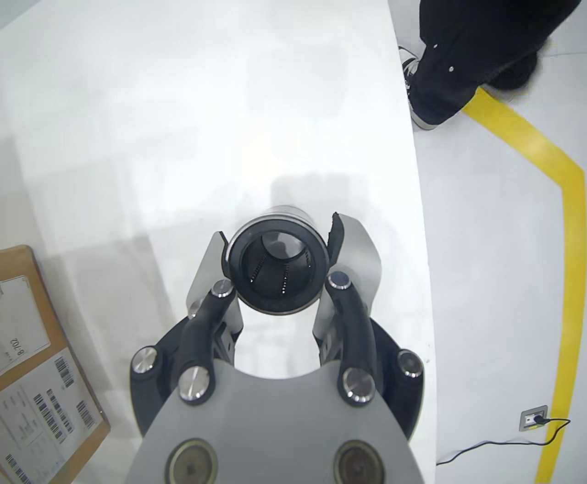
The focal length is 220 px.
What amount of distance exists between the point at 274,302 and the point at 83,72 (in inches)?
9.28

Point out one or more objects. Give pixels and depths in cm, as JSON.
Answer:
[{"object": "steel bearing", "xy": [277, 274], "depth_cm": 12.8}]

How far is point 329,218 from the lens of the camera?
0.544 ft

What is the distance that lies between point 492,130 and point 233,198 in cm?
91.4

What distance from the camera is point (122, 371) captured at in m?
0.22

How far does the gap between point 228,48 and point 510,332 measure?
46.48 inches

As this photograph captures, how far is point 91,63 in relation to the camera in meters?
0.16

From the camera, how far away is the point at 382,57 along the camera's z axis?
13.9 cm

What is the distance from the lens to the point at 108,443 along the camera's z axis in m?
0.25

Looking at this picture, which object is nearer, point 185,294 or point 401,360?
point 401,360

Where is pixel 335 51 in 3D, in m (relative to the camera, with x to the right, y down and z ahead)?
(0.035, -0.123, 0.142)

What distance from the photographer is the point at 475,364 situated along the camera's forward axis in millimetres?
774

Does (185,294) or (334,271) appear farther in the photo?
(185,294)

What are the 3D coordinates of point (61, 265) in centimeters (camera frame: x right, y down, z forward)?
(-21.8, 3.2, 20.3)

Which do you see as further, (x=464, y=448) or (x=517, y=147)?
(x=464, y=448)

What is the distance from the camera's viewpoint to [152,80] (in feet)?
0.53

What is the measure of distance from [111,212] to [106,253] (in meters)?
0.04

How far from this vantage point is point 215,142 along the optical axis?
0.539 ft
